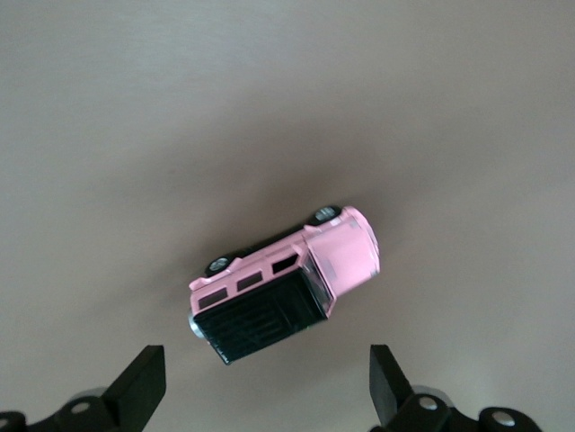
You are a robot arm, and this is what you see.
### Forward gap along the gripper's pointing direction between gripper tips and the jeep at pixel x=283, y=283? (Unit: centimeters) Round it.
4 centimeters or so.

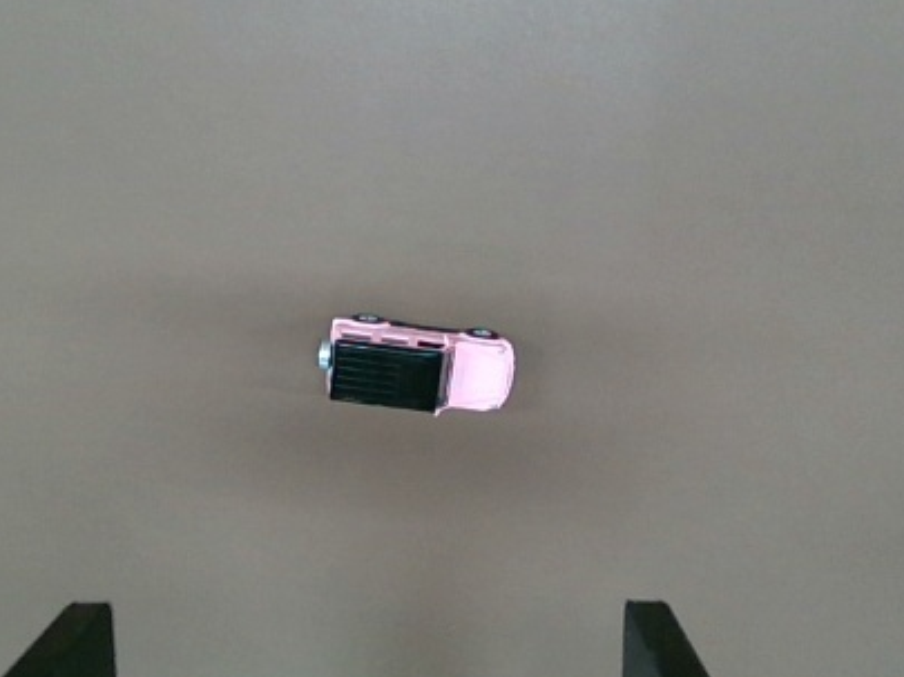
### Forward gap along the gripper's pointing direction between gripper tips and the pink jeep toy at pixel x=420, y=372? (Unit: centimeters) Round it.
40 centimeters or so.

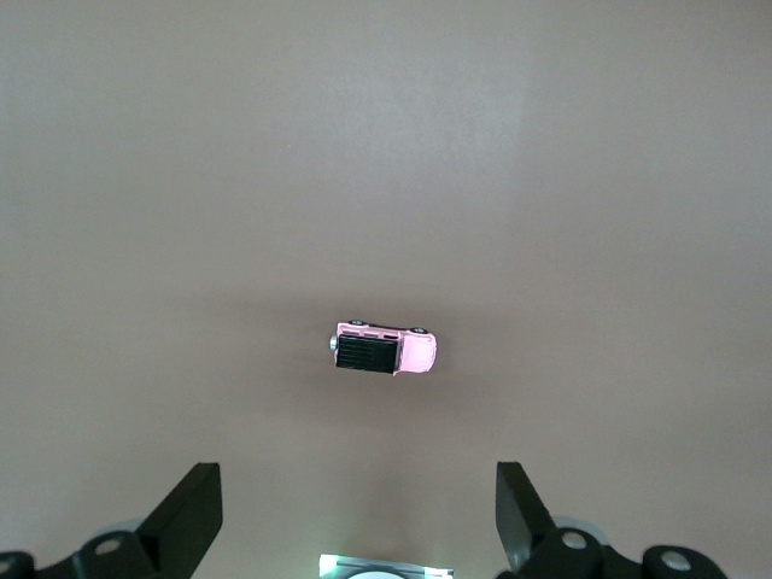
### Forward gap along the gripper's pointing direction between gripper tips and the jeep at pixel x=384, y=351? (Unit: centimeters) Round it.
39 centimeters or so.

